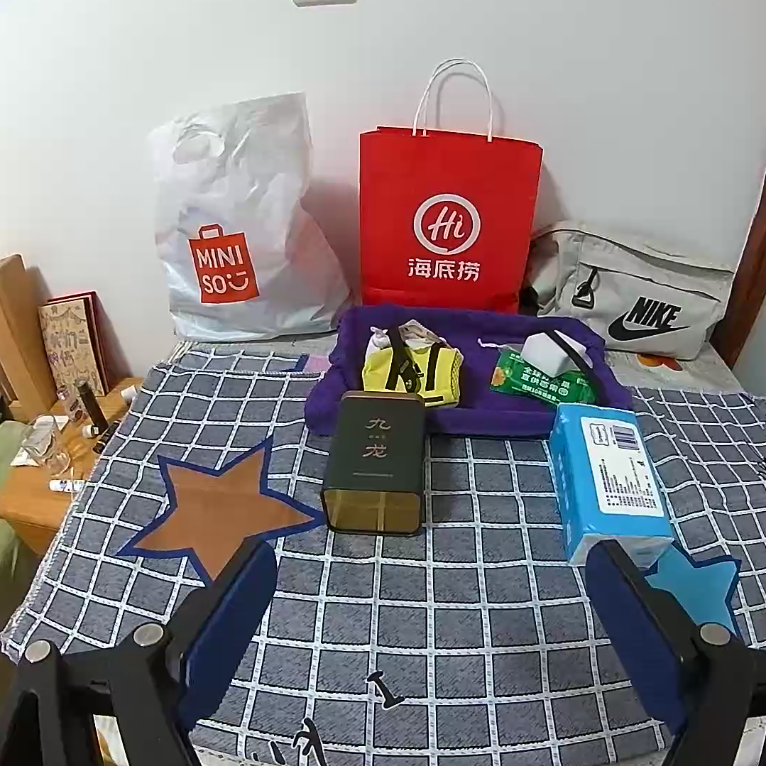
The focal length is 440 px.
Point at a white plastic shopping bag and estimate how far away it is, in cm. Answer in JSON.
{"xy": [250, 265], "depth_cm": 45.9}
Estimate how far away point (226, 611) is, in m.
0.080
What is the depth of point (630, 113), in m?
0.501
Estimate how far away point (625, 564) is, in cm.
9.7
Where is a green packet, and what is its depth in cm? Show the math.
Pixel: (515, 377)
Opposite edges: (495, 368), (593, 392)
Apparent size = sqrt((593 - 495)**2 + (392 - 368)**2) = 101 px
Actual size ~ 12.2 cm
Depth = focal length * actual size / apparent size = 440 * 12.2 / 101 = 53.1 cm
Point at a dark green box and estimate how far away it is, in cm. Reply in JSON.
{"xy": [373, 479], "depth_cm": 33.6}
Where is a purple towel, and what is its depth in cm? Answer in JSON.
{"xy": [487, 412], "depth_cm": 44.5}
